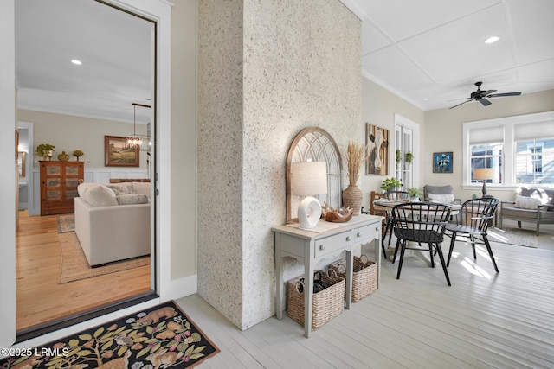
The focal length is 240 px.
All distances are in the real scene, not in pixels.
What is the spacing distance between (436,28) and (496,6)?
0.57m

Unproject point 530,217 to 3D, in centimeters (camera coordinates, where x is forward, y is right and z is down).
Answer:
(478, 500, 65)

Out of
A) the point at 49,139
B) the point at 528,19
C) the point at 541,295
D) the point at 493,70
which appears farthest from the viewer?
the point at 49,139

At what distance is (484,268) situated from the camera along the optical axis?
295cm

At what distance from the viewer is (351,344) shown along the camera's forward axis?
63.1 inches

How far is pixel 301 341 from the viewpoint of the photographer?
5.36 ft

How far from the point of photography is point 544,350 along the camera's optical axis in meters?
1.57

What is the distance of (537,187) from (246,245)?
6924 millimetres

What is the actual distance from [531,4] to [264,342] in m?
4.36

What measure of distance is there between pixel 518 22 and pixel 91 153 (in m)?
9.64

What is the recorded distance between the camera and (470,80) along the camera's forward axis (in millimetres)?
4785

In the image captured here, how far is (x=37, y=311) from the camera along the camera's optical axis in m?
1.91

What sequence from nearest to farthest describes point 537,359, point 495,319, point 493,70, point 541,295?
point 537,359
point 495,319
point 541,295
point 493,70

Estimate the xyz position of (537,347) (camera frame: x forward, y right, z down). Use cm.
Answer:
(159, 171, 107)

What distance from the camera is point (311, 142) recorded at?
2.25 m

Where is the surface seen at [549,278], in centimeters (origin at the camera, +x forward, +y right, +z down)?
(266, 300, 104)

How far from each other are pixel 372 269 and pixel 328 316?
73 cm

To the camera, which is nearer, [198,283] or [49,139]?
[198,283]

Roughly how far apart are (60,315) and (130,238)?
1.33 meters

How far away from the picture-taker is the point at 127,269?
9.34 feet

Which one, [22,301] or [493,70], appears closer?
[22,301]

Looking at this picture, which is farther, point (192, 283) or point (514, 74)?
point (514, 74)

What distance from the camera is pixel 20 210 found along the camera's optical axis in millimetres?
6621
